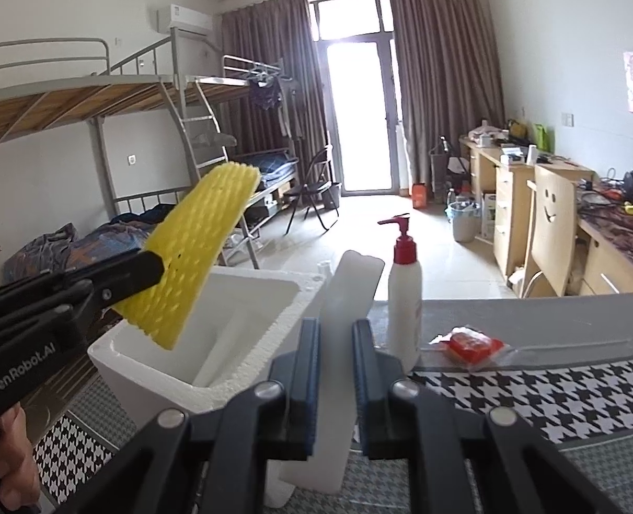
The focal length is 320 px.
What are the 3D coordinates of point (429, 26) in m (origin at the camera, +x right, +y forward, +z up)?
(1.230, 2.727, 2.573)

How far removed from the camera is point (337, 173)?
3.919 meters

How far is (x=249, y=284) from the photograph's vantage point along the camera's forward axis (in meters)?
0.323

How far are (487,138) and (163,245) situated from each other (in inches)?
108.32

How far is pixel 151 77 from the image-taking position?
147.1cm

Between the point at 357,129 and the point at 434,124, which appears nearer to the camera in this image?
the point at 434,124

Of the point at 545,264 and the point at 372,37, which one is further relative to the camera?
the point at 372,37

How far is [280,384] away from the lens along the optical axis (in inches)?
3.27

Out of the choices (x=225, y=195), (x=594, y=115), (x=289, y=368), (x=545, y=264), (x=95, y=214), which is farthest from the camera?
(x=95, y=214)

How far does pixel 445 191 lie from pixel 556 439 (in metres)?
3.146

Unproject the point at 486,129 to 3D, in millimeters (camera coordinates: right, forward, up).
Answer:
(1603, 2552, 1207)

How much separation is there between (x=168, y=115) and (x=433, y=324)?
131.35 inches

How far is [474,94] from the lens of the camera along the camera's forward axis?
2.956 metres

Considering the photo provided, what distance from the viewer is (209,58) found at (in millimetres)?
3353

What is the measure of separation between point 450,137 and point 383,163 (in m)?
0.895

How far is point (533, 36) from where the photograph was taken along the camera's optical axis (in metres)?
1.628

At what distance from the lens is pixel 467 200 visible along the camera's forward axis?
2.425 meters

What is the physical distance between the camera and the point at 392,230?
2828mm

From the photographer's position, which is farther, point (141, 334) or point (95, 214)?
point (95, 214)

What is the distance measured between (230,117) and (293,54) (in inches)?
46.07

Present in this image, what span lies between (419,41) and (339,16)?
3.462ft

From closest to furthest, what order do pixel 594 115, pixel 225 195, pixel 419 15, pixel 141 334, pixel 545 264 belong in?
pixel 225 195 < pixel 141 334 < pixel 545 264 < pixel 594 115 < pixel 419 15

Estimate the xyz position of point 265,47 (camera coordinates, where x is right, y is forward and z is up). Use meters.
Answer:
(-0.666, 3.314, 2.575)
